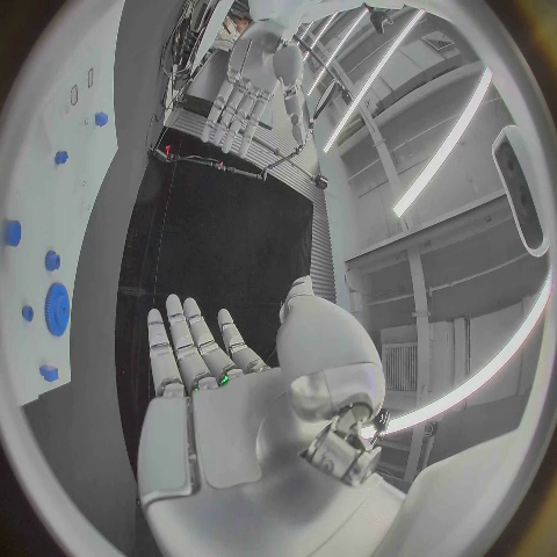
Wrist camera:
The actual distance between the spot at (x=361, y=301) and the spot at (x=371, y=214) is close to 1.40m.
Seen from the camera, the spot at (x=170, y=289) lies at a depth of 0.72m.
Of the spot at (x=315, y=210) and the spot at (x=361, y=301), the one farther from the camera is the spot at (x=361, y=301).
The 3D distance between the spot at (x=175, y=247) and the spot at (x=347, y=214) comes to 2.46m.
The spot at (x=175, y=247) sits 0.75m from the camera.
Taking depth into account, the spot at (x=170, y=289) and the spot at (x=262, y=273) are 0.62m apart.
In this image, the depth of the spot at (x=347, y=214) is roughly 2.33m.
Of the spot at (x=371, y=214) and the spot at (x=262, y=273), the more distant from the viewpoint is the spot at (x=371, y=214).
